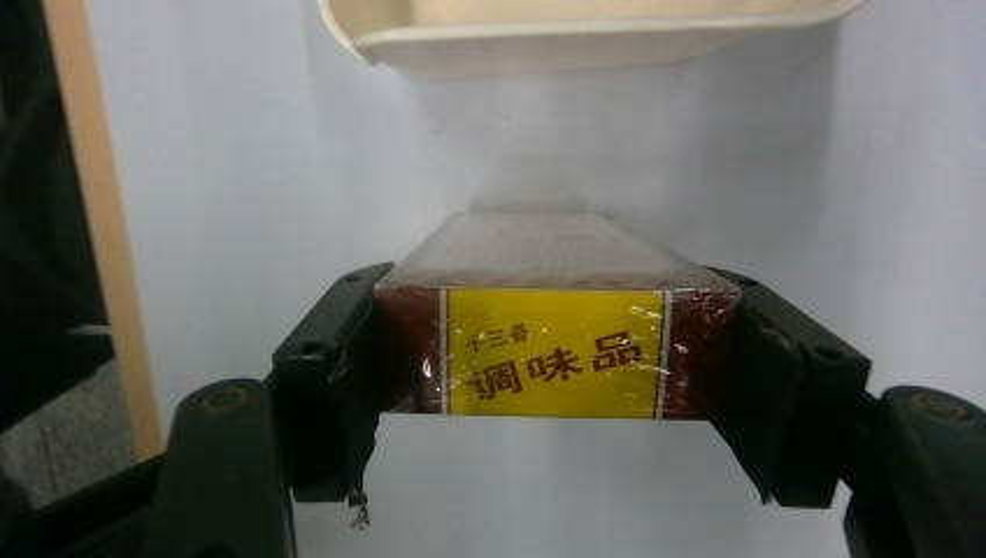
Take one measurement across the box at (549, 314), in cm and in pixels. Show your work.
Actual size ≈ 5.2 cm
Edges: (377, 311), (730, 318)
Size in the image = √((730 − 377)² + (318 − 311)²) = 353 px
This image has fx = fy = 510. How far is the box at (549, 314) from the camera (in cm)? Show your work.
Distance = focal length × actual size / size in the image = 510 × 5.2 / 353 = 7.5 cm
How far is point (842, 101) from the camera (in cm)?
19.4
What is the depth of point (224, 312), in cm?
22.9
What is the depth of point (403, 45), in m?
0.121
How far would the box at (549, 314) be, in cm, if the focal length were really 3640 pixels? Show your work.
Distance = focal length × actual size / size in the image = 3640 × 5.2 / 353 = 53.6 cm
